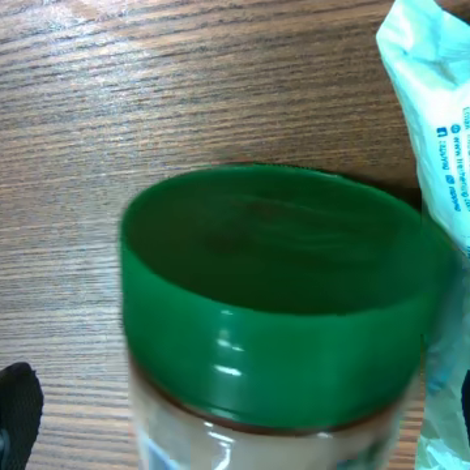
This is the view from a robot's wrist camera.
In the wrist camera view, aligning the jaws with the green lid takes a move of 0.01m to the right and 0.03m up.
